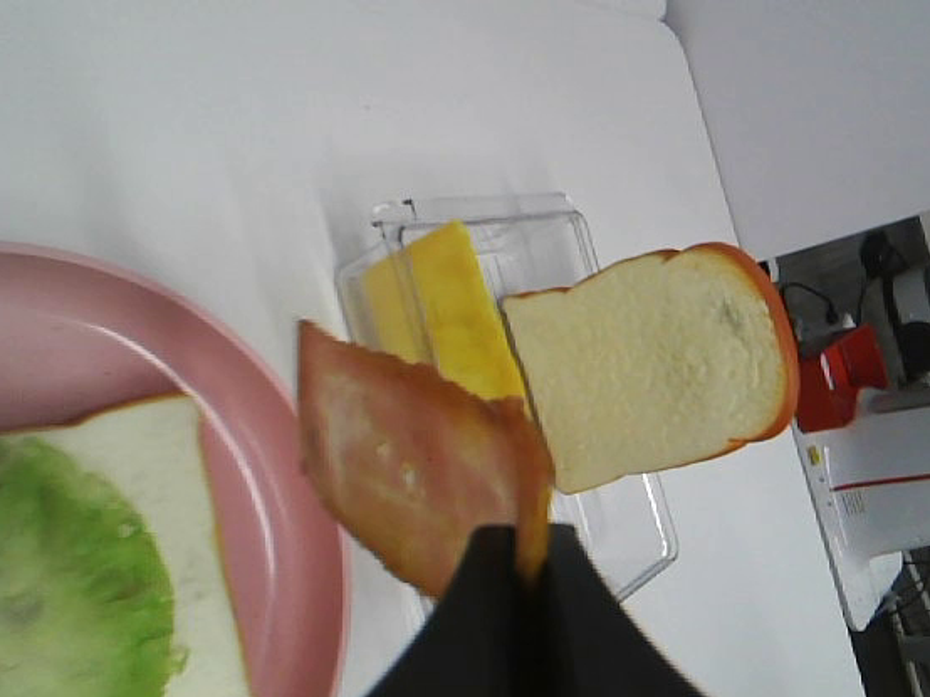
- If the robot was trying to centre the plate at (86, 336), did its aim overshoot to the left?
= no
- From the middle of the image, which direction, right or left, should a sideways sweep go so that it reaches the border having never met the plate at (86, 336)?
= right
